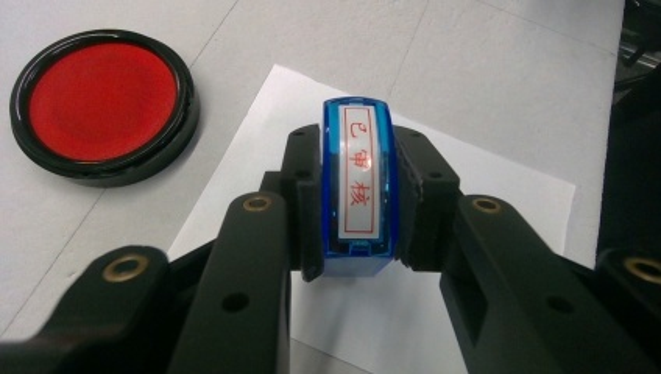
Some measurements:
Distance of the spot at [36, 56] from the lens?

~13.6 cm

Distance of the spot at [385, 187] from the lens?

~9.7 cm

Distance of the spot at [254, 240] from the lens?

~6.7 cm

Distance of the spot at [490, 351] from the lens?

~6.3 cm

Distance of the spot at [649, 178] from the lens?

~16.3 cm

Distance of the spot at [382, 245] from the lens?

~9.9 cm

